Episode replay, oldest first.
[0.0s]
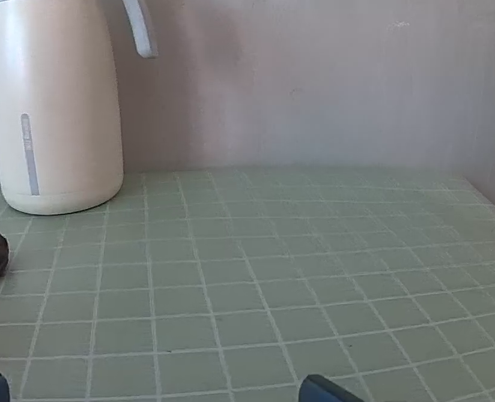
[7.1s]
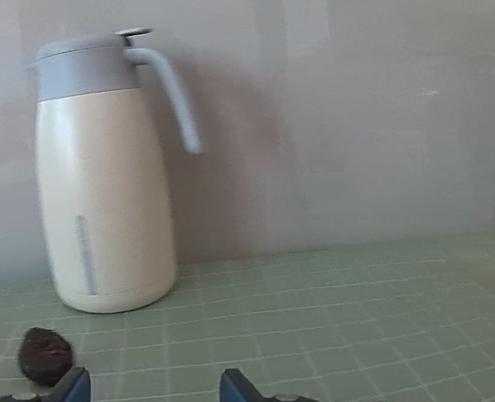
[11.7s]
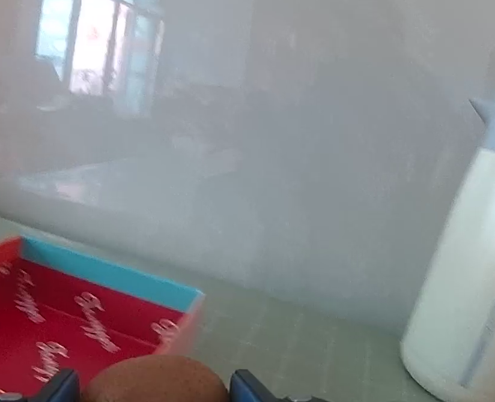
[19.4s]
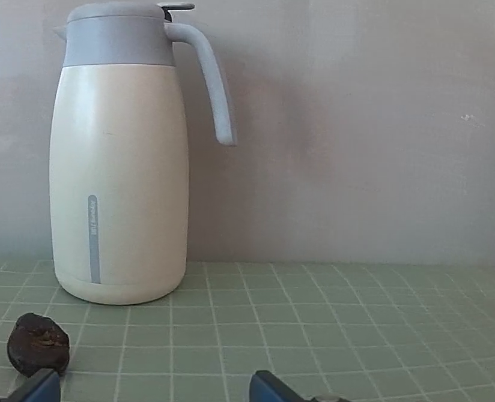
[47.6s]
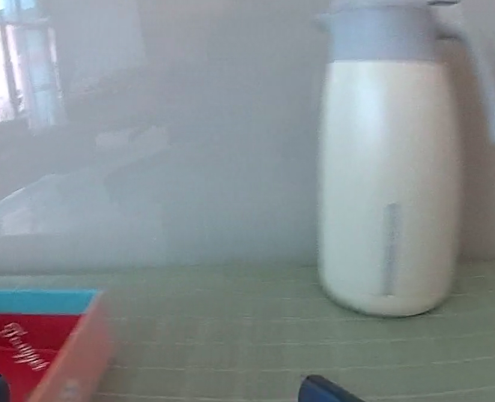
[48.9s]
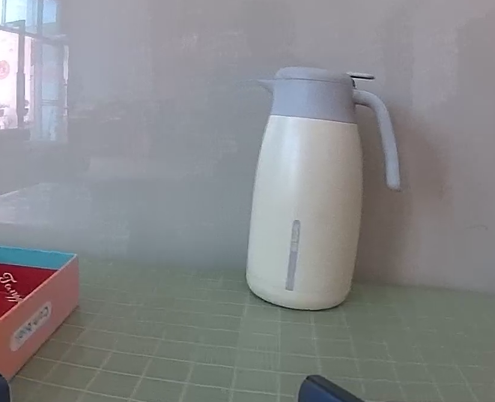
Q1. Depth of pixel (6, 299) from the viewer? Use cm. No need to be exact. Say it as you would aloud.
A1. forty-four centimetres

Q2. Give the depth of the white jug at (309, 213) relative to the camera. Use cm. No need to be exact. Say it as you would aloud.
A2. forty-eight centimetres

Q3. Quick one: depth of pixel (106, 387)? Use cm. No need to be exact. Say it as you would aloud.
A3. thirty-two centimetres

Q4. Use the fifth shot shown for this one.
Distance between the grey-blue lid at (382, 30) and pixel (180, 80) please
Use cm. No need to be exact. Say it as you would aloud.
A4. twenty-two centimetres

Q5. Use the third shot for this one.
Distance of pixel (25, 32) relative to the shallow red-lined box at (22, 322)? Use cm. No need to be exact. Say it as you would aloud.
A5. forty-three centimetres

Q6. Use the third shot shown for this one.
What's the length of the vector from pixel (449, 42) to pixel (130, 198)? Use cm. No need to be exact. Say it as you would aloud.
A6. forty-one centimetres

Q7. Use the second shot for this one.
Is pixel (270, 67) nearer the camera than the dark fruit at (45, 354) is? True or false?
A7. false

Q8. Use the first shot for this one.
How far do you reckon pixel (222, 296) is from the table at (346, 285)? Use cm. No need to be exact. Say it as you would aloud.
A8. nine centimetres

